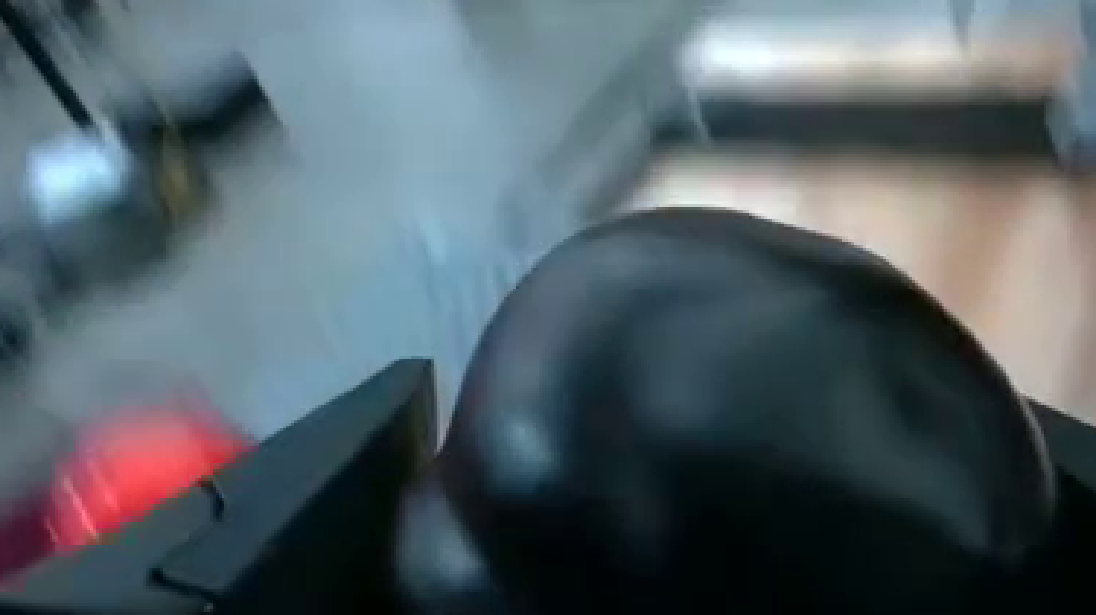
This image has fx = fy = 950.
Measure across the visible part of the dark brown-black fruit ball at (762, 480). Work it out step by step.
Actual span ≈ 5.0 cm
Edge pixels: (424, 480), (1056, 480)
Span in pixels = 1056 − 424 = 632 px
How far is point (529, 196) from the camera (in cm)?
240.9
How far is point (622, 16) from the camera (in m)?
3.095
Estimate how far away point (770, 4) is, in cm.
278.2
